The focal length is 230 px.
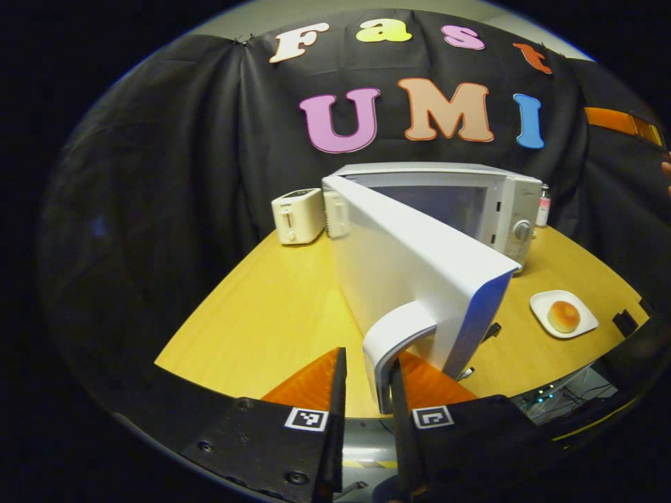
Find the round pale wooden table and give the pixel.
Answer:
(254,314)

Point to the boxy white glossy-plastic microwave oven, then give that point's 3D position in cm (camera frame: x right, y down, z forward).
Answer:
(472, 199), at (27.6, -12.4, 38.5)

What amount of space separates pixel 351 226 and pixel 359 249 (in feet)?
0.094

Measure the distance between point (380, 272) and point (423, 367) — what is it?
0.090 m

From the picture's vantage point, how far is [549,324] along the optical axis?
0.229 meters

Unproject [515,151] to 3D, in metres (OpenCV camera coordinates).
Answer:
(0.668, -0.450, 0.564)

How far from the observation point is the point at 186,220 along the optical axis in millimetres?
629

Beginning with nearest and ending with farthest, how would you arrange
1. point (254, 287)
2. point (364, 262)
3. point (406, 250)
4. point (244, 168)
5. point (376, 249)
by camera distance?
point (406, 250) < point (376, 249) < point (364, 262) < point (254, 287) < point (244, 168)

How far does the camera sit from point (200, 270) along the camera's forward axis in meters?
0.694

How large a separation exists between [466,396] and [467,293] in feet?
0.193

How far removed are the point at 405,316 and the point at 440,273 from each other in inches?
1.46

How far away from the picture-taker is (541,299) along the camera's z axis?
0.287 m

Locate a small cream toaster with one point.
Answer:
(298, 215)

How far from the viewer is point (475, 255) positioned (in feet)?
0.290

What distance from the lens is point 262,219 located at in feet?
3.257

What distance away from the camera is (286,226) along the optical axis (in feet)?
2.155

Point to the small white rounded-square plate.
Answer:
[566, 314]

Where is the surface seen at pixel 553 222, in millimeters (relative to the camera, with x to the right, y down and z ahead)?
(933, -152, 612)

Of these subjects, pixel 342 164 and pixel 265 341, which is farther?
pixel 342 164

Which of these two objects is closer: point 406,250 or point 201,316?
point 406,250

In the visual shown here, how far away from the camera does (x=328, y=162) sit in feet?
2.654
